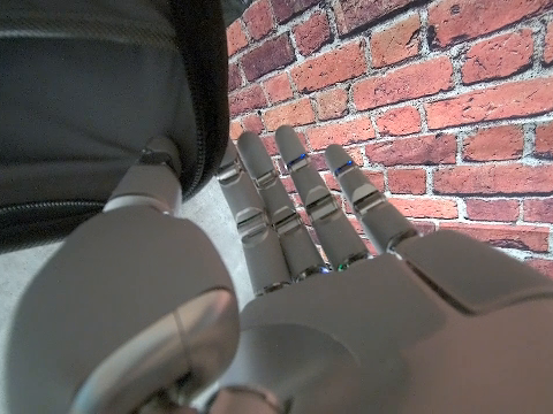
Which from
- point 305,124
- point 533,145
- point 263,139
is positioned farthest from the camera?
point 263,139

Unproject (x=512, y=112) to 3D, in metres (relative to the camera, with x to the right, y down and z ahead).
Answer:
(0.387, -0.143, 0.419)

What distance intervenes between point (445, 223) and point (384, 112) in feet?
0.923

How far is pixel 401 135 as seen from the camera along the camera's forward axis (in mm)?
548

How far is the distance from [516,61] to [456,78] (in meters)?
0.075

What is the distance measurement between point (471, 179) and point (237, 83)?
0.621 m

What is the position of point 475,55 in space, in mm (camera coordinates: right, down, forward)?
(313, -219, 403)

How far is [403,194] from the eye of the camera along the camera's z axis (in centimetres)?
61.6

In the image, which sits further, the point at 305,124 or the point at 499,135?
the point at 305,124

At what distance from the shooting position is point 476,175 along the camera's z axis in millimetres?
496

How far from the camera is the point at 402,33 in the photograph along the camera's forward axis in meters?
0.441

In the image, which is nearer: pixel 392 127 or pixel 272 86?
pixel 392 127

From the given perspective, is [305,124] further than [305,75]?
Yes

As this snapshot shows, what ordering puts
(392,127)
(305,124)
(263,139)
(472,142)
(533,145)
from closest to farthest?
(533,145)
(472,142)
(392,127)
(305,124)
(263,139)

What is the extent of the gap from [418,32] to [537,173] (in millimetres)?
301

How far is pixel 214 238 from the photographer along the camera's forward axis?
1.205 meters

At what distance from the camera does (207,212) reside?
1.160 m

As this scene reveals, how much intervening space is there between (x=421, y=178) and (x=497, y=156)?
0.445 ft

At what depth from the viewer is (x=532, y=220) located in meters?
0.481

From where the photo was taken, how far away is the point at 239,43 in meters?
0.666

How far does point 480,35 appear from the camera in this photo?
38.4 cm

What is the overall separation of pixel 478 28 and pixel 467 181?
0.250m

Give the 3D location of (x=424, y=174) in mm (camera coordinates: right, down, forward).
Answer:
(325, -66, 560)
